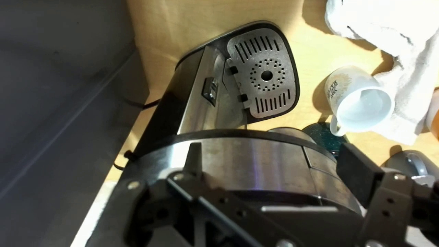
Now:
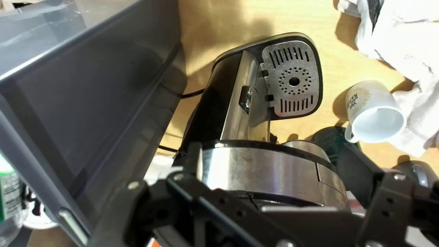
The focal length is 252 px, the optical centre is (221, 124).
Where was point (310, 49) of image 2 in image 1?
[278, 36]
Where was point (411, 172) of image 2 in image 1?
[406, 163]
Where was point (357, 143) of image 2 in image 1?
[344, 136]
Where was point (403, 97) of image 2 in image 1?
[385, 79]
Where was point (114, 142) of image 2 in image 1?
[32, 154]
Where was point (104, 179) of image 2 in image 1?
[15, 206]
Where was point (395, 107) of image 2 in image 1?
[380, 87]
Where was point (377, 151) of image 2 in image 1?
[367, 144]
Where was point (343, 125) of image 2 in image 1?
[326, 120]
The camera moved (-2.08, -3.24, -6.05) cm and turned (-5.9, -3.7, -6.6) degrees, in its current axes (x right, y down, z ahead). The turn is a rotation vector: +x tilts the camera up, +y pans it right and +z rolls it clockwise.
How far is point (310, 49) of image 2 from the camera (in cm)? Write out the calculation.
Match in image 1: (278, 36)
Lens distortion: small
With the camera's turn undone = (278, 36) rotated by (5.9, 3.7, 6.6) degrees = (310, 12)
Shift in y = 12 − 49 = -37 px
Pixels from centre = 12 − 124 = -112 px
Depth = (focal length × move down − pixels from centre × move ahead) / shift = (252 × (-3.24) − (-112) × (-6.05)) / (-37) = (-816.48 − 677.6) / (-37) = -1494.08 / (-37) = 40.4 cm
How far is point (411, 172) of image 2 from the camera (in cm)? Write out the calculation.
Match in image 1: (406, 163)
Lens distortion: small
With the camera's turn undone = (406, 163) rotated by (5.9, 3.7, 6.6) degrees = (425, 161)
Shift in x = 425 − 411 = 14 px
Pixels from centre = 425 − 221 = 204 px
Depth = (focal length × move right − pixels from centre × move ahead) / shift = (252 × (-2.08) − 204 × (-6.05)) / 14 = (-524.16 − (-1234.2)) / 14 = 710.04 / 14 = 50.7 cm
